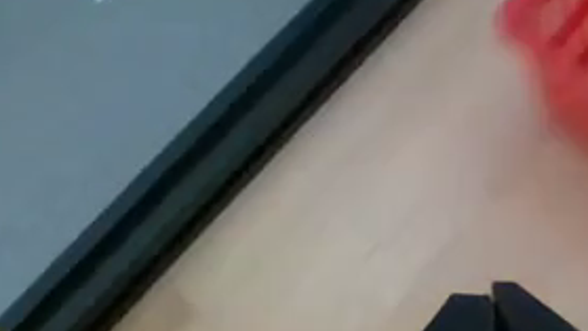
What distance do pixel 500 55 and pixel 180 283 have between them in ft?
0.411

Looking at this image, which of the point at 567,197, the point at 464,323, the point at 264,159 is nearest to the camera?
the point at 464,323

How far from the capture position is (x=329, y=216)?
214 mm

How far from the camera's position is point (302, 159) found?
224mm

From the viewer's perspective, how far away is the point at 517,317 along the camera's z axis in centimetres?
8.6

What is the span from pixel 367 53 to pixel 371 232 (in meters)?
0.062

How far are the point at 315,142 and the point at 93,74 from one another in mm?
673

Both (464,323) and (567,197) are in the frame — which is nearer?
(464,323)

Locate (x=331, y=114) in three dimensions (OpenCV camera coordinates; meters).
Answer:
(0.013, -0.017, 0.227)

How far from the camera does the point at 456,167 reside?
0.209 meters

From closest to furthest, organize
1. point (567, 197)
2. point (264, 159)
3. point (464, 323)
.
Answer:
1. point (464, 323)
2. point (567, 197)
3. point (264, 159)

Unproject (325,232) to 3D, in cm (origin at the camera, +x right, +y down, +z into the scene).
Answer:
(1.0, 2.1, 21.3)

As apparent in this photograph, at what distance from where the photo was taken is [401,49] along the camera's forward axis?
228 mm

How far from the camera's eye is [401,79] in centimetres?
22.5

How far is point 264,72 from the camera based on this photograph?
22.0 cm

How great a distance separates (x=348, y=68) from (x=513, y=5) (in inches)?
2.95

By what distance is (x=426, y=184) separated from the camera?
0.210 metres

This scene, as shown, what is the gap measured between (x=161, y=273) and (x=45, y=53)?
72.3 cm

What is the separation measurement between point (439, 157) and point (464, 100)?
0.021 metres

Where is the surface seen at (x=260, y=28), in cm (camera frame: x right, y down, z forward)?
(-3.5, -15.6, 80.5)

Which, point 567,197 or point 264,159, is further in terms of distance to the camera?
point 264,159

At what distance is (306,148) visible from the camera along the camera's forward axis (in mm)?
225
